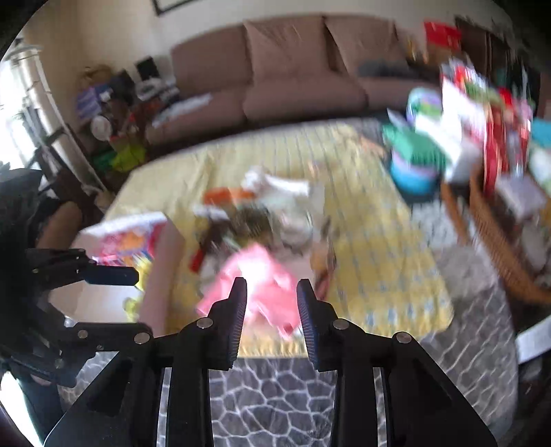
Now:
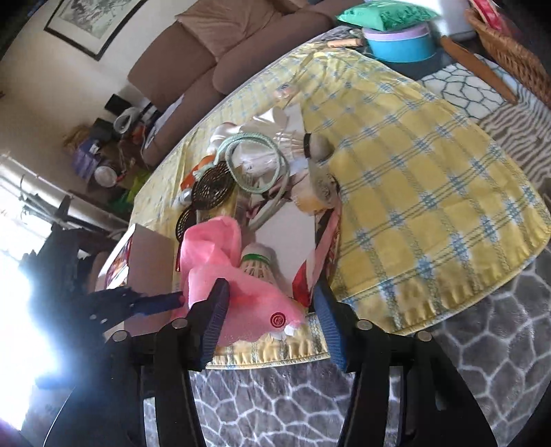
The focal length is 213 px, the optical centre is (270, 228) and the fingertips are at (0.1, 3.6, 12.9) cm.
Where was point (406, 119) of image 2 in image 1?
[389, 235]
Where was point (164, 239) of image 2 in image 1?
[181, 237]
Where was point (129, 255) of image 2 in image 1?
[156, 246]
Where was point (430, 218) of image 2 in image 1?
[381, 297]
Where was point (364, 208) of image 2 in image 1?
[346, 278]
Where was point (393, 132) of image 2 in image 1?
[378, 241]
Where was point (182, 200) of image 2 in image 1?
[212, 215]
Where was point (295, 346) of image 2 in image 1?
[286, 345]
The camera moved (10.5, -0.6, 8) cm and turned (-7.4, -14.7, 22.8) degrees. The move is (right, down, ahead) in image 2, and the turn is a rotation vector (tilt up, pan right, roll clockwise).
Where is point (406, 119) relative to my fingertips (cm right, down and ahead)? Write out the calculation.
Same point in image 1: (389, 235)
Lens distortion: too large to triangulate
Estimated depth ~ 15.1 cm
Right of the camera ~ 12.9 cm
Down from the camera ~ -10.3 cm
From the fingertips = (right, down, depth) - fingertips = (12.9, -10.3, 15.1) - (0.1, 3.6, 12.9) = (12.8, -13.9, 2.2) cm
Between the fingers? no
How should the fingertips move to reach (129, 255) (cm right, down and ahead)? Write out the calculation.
Same point in image 1: (156, 246)
Lens distortion: too large to triangulate
Estimated depth ~ 22.9 cm
Right of the camera ~ -18.1 cm
Down from the camera ~ 3.6 cm
From the fingertips = (right, down, depth) - fingertips = (-18.1, 3.6, 22.9) - (0.1, 3.6, 12.9) = (-18.2, 0.0, 10.0) cm
Between the fingers? no
